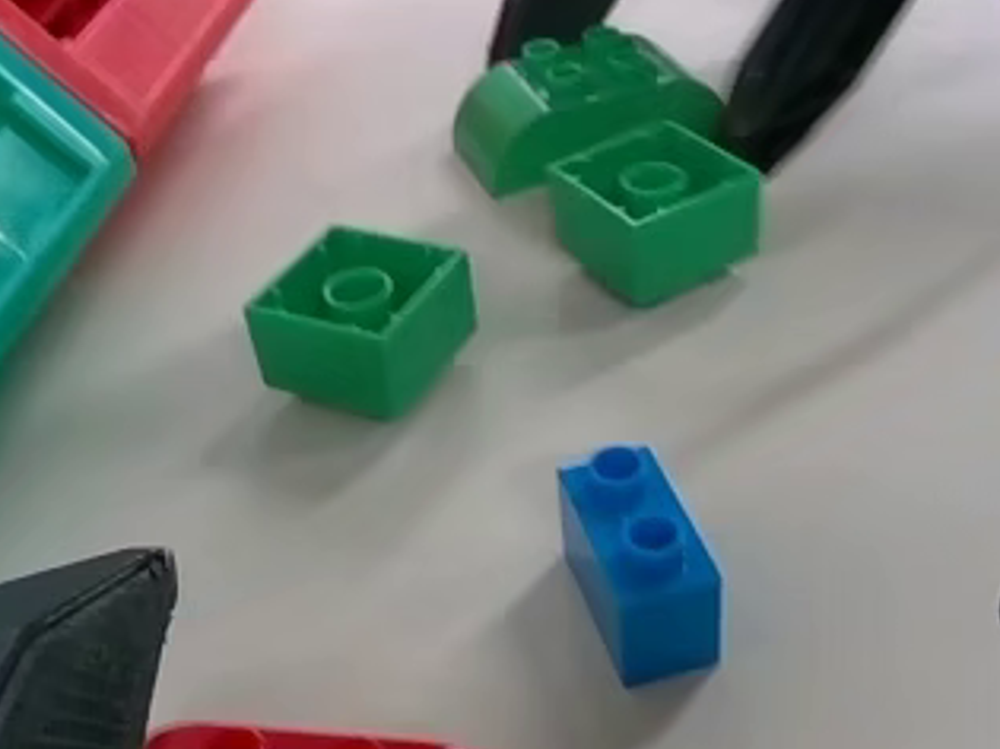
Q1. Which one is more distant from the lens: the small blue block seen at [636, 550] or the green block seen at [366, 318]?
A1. The green block, I'd say.

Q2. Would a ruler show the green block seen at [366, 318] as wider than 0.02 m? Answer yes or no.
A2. yes

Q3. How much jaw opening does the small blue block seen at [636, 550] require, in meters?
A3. 0.019 m or so.

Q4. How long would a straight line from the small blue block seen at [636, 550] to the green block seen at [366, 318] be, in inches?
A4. Approximately 3.3 in.

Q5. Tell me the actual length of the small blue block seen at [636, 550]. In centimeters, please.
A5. close to 3.5 cm

